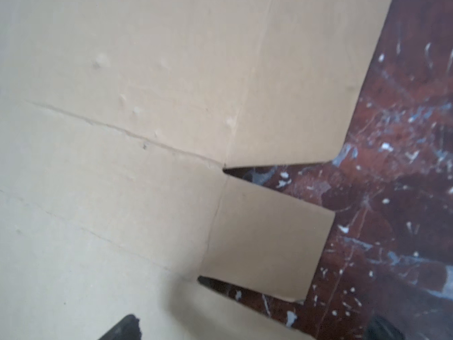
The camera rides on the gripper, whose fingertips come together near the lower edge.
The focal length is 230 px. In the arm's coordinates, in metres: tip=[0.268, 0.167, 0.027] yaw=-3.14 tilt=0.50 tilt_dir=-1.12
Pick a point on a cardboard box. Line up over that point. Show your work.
Cardboard box: pixel (155, 89)
Going straight down, the gripper lands at: (261, 303)
Gap right in the image ≈ -0.051 m
Gap up in the image ≈ 0.099 m
Image right, in the arm's axes = (cos(yaw), sin(yaw)) = (cos(-3.14), sin(-3.14)) = (-1.000, -0.002)
Image up, in the arm's axes = (-sin(yaw), cos(yaw)) = (0.002, -1.000)
Move = gap right × image right + gap up × image up = -0.051 × (-1.000, -0.002) + 0.099 × (0.002, -1.000) = (0.051, -0.099) m
Target = tip + move = (0.268, 0.167) + (0.051, -0.099) = (0.319, 0.068) m
Length of the move = √(0.051² + (-0.099)²) = 0.111 m
Lined up already (within 0.02 m)? 0.111 ≥ 0.02, so no
